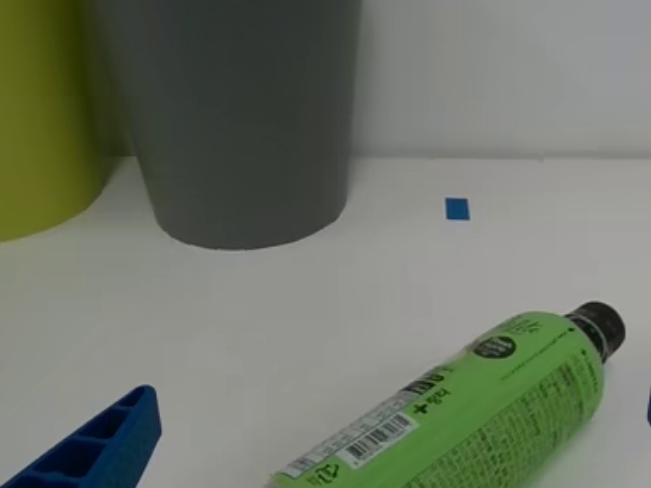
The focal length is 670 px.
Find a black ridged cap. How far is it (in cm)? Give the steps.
Pixel: (607, 330)
Edges: (584, 305), (617, 345)
Span in pixels = sqrt((617 - 584)**2 + (345 - 305)**2) = 52 px
Physical span ~ 2.7 cm
Depth = focal length * physical span / span in pixels = 670 * 2.7 / 52 = 34.8 cm
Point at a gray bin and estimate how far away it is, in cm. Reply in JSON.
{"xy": [230, 58], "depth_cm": 41.6}
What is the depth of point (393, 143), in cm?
65.3
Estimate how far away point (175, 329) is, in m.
0.41
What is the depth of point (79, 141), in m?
0.53
